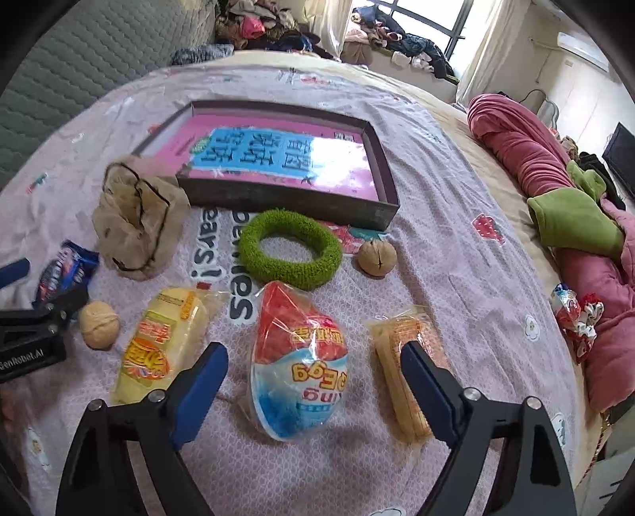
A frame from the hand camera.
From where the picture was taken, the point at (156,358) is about 4.1 in away.
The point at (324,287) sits 7.0 in from the camera.
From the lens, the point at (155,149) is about 9.4 in away.
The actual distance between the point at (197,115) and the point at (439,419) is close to 18.4 in.
